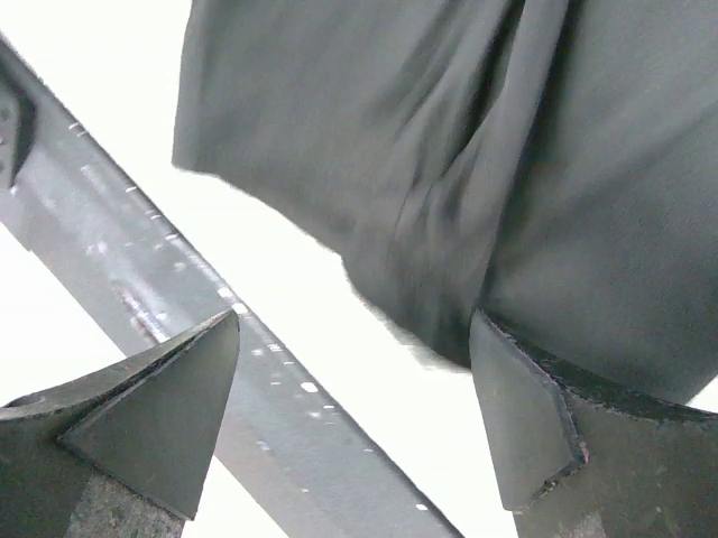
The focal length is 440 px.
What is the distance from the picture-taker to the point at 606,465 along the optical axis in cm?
6.2

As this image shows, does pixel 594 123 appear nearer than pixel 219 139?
Yes

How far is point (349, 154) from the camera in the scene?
158mm

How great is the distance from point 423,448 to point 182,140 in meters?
0.174

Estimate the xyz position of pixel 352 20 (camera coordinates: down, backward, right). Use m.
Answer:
(-0.079, -0.140, -0.005)

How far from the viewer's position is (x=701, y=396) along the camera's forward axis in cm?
13.3

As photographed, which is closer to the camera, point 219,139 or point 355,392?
point 219,139

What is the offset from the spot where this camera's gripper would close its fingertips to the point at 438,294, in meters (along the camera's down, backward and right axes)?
(-0.008, -0.012, 0.031)

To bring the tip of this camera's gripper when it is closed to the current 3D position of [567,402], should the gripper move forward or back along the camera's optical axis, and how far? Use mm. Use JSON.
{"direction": "back", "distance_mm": 73}

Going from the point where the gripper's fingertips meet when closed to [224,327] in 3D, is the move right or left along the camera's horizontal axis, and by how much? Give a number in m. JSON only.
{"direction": "left", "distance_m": 0.038}

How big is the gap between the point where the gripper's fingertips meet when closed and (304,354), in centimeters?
7.2

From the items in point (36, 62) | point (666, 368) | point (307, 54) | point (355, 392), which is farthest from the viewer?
point (36, 62)

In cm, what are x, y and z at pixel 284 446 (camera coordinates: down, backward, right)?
(10.0, -24.4, -4.7)

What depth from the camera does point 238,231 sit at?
20.3 centimetres

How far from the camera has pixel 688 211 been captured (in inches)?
4.53

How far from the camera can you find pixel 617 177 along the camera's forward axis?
0.396 feet

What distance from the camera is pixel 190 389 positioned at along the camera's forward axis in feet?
0.355

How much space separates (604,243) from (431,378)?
86 mm

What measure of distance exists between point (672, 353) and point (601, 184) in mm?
55

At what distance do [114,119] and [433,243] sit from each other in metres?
0.173

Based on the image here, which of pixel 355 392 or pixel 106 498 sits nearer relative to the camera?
pixel 106 498

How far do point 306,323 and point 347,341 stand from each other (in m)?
0.022

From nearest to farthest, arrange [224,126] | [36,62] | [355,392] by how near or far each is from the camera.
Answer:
[224,126], [355,392], [36,62]

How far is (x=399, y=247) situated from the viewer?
161mm

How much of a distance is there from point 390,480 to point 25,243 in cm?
28.7

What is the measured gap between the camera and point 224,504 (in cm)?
31.0

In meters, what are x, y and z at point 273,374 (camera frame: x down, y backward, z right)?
(0.056, -0.227, -0.049)
